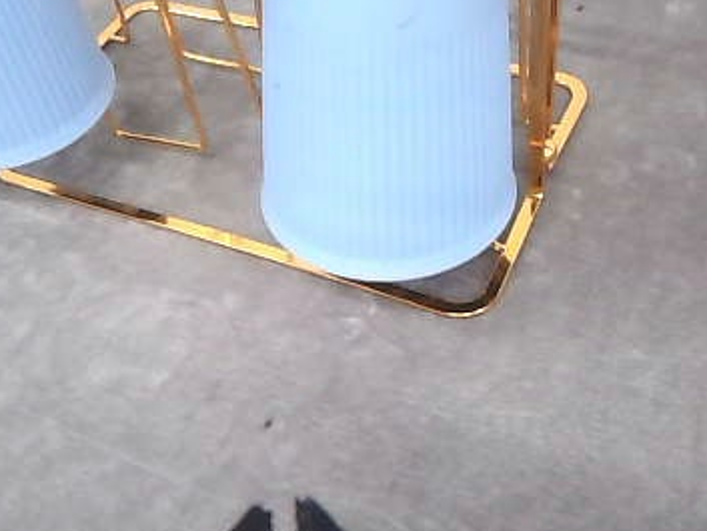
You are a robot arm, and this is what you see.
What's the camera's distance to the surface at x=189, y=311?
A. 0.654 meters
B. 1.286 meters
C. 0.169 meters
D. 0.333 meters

D.

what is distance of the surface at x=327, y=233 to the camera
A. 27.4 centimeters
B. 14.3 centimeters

A.

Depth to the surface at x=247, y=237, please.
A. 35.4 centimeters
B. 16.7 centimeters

A.

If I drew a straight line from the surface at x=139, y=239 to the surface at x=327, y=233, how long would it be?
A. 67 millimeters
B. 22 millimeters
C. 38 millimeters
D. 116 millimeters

D.

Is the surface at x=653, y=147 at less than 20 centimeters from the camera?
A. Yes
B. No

B.

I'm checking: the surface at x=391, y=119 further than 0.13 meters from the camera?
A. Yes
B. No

A.

